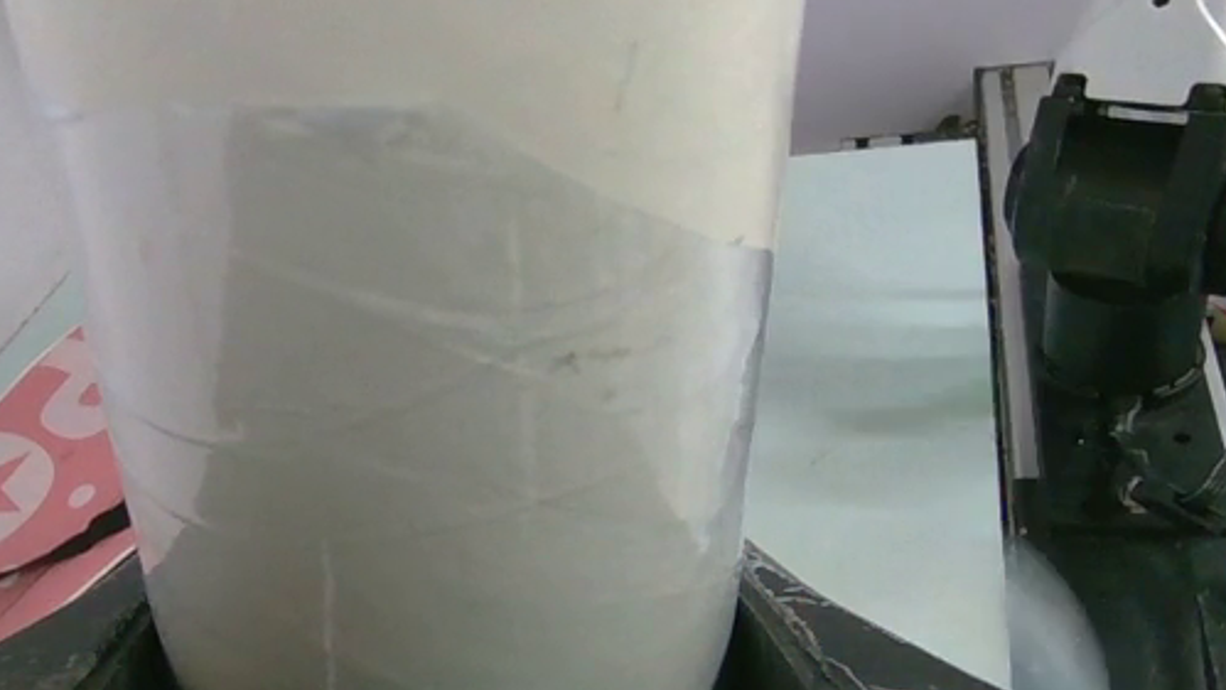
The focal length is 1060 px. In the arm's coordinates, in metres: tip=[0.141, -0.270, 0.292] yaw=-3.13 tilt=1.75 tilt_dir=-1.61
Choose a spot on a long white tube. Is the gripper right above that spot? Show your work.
Long white tube: pixel (409, 35)
Spot straight below the gripper: below the image
Gap right in the image ≈ 0.022 m
Gap up in the image ≈ -0.044 m (measured parallel to the ground, though from here the point appears above the landing spot)
Image right, in the arm's axes = (cos(yaw), sin(yaw)) = (cos(-3.13), sin(-3.13)) = (-1.000, -0.012)
Image up, in the arm's axes = (-sin(yaw), cos(yaw)) = (0.012, -1.000)
Move = gap right * image right + gap up * image up = 0.022 * (-1.000, -0.012) + (-0.044) * (0.012, -1.000) = (-0.023, 0.044) m
Target = tip + move = (0.141, -0.270) + (-0.023, 0.044) = (0.118, -0.226) m
Length of the move = sqrt((-0.023)^2 + 0.044^2) = 0.050 m
Lined up (within 0.02 m)? 0.050 >= 0.02, so no
